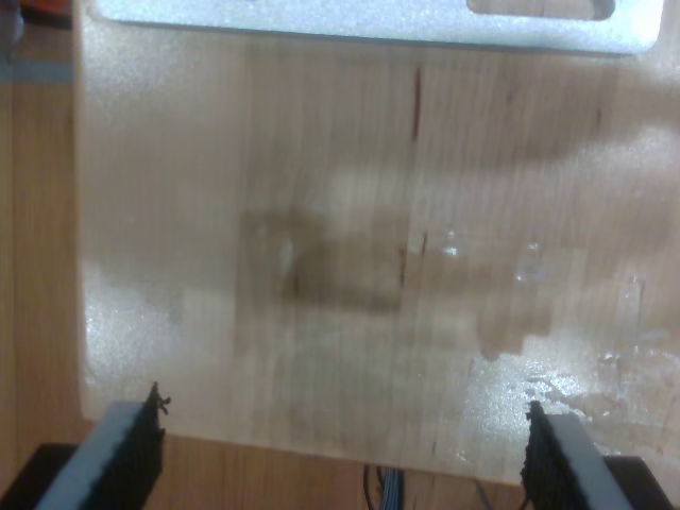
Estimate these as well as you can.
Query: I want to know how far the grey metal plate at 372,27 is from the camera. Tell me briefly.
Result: It's about 14.2 cm away.
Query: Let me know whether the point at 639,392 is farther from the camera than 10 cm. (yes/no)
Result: yes
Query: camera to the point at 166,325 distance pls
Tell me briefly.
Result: Depth: 17.3 cm.
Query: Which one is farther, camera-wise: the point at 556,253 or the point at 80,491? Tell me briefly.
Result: The point at 556,253.
